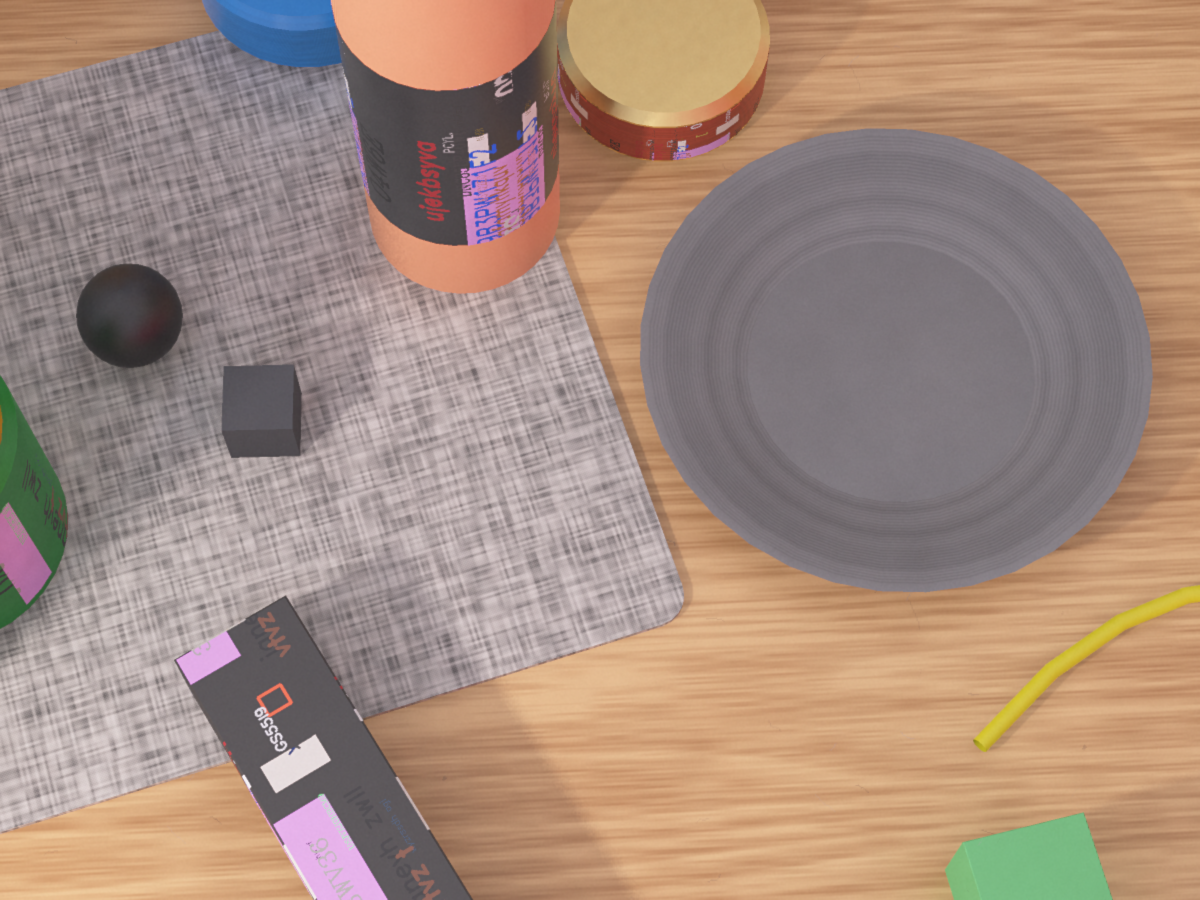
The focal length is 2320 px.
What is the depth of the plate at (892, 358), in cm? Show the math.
Actual span ≈ 19.4 cm
Edges: (652, 279), (1139, 441)
Apparent span = √((1139 - 652)² + (441 - 279)²) = 513 px
Depth = focal length × actual span / apparent span = 2320 × 19.4 / 513 = 87.7 cm
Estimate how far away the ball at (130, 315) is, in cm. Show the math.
Actual span ≈ 3.9 cm
Edges: (76, 315), (182, 315)
Apparent span = 182 - 76 = 106 px
Depth = focal length × actual span / apparent span = 2320 × 3.9 / 106 = 85.4 cm
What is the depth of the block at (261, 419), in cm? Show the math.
Actual span ≈ 3.5 cm
Edges: (260, 365), (262, 456)
Apparent span = √((262 - 260)² + (456 - 365)²) = 91 px
Depth = focal length × actual span / apparent span = 2320 × 3.5 / 91 = 89.2 cm
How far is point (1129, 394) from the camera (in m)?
0.877
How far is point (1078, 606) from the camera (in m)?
0.864
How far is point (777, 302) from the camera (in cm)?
90.8
